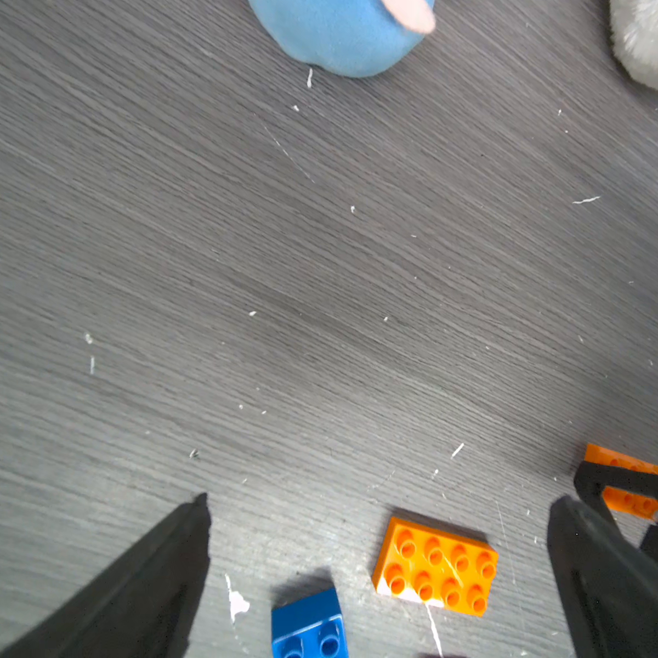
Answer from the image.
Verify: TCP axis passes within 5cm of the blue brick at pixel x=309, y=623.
no
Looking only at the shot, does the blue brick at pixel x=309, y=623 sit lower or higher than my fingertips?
lower
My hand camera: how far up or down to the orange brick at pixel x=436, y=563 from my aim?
9.9cm down
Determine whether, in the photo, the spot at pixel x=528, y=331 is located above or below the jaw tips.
above
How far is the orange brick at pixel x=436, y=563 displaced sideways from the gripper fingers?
3.3cm to the right
